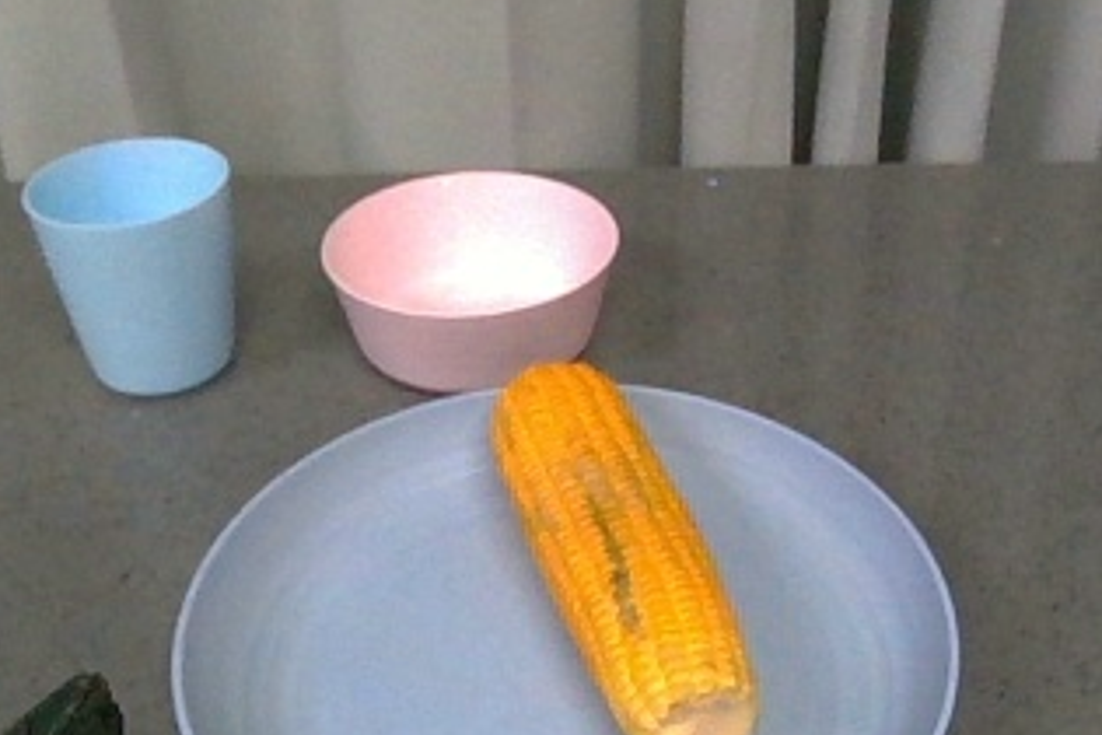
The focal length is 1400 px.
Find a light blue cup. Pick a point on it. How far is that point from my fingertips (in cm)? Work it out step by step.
Where the fingertips would meet: pixel (687, 707), depth ≈ 10.0 cm
Light blue cup: pixel (113, 246), depth ≈ 49.7 cm
Forward = object depth - fingertip depth = 49.7 - 10.0 = 39.7 cm
Right of the fingertips ≈ -17.4 cm
Down from the fingertips ≈ -7.5 cm
Straight-line distance = √(forward² + right² + down²) = √(39.7² + (-17.4)² + (-7.5)²) = 44.0 cm
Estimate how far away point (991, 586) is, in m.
0.447
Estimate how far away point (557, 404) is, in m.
0.441
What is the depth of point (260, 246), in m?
0.646
